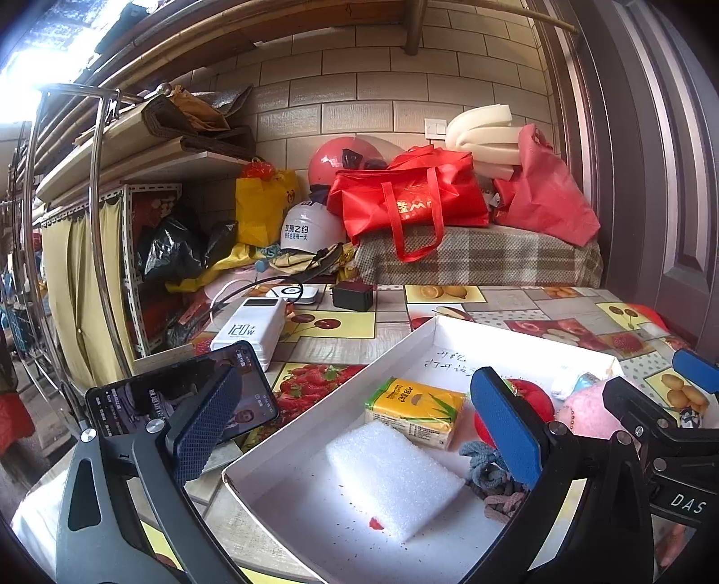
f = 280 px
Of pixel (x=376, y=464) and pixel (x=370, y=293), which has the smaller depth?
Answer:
Pixel (x=376, y=464) is closer to the camera.
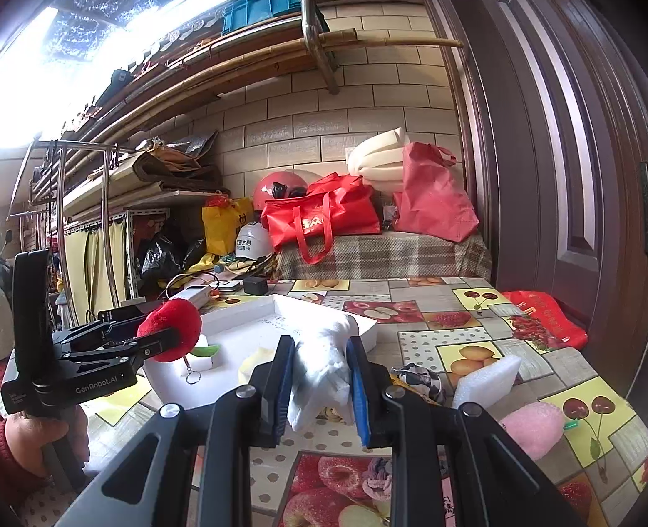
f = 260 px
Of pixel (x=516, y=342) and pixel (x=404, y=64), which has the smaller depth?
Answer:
Pixel (x=516, y=342) is closer to the camera.
